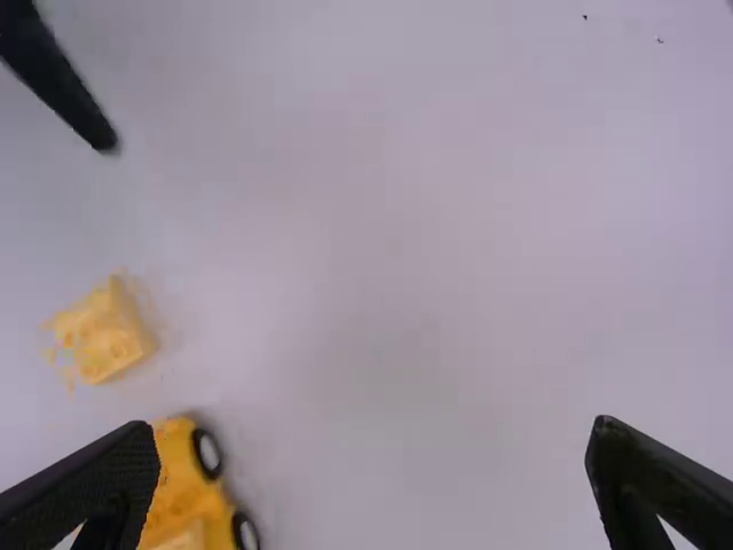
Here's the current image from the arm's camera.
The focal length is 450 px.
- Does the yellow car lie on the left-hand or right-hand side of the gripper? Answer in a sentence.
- With respect to the fingers, the yellow car is located on the left.
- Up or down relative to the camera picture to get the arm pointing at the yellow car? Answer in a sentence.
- From the wrist cam's viewpoint, getting the tool on the yellow car means going down.
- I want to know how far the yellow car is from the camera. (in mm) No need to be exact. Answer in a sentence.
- From where the picture was taken, the yellow car is about 208 mm away.
